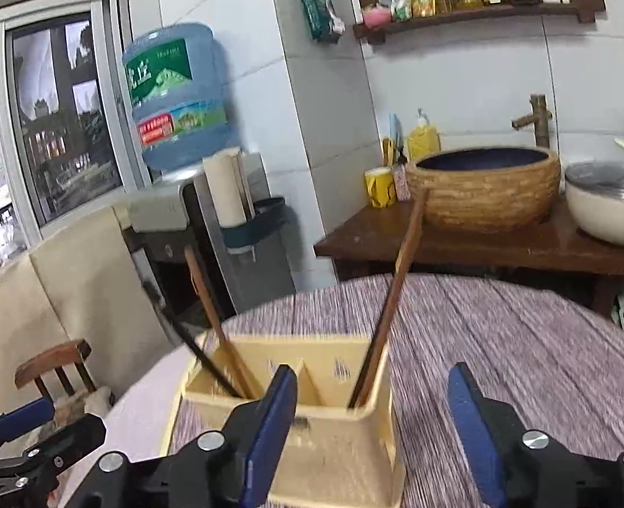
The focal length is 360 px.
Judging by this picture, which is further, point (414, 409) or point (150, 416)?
point (150, 416)

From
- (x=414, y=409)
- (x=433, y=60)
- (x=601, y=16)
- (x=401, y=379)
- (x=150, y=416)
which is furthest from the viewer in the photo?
(x=433, y=60)

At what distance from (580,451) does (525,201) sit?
1.762 feet

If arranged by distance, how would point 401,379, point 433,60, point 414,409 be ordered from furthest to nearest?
point 433,60 → point 401,379 → point 414,409

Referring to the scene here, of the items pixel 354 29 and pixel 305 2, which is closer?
pixel 305 2

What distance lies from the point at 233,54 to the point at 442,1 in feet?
1.983

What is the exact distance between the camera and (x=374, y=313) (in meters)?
0.542

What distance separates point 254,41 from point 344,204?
0.535 m

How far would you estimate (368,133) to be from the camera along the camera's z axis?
111.6 centimetres

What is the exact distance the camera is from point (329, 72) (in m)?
0.941

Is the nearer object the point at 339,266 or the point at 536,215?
the point at 536,215

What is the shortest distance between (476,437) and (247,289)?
90.9 cm

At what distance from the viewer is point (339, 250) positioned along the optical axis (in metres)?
0.874

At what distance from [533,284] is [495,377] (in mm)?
402

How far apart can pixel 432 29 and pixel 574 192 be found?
2.286ft

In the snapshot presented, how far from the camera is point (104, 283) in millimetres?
935

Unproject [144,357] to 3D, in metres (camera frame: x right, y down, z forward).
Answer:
(-0.552, 0.316, 1.032)

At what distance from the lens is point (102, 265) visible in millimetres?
931

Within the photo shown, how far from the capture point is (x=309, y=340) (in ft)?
0.855

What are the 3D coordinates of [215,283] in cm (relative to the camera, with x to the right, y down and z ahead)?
(-24.9, 7.1, 88.7)

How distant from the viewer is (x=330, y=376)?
264 mm

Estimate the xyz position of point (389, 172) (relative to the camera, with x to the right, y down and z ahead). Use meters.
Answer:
(0.231, -0.249, 1.052)

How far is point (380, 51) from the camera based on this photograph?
1038mm
